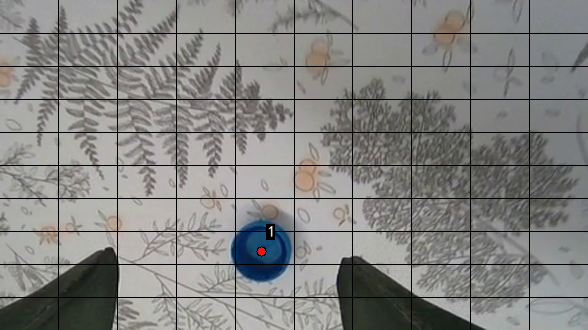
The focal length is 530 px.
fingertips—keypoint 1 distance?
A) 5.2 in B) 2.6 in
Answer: A) 5.2 in
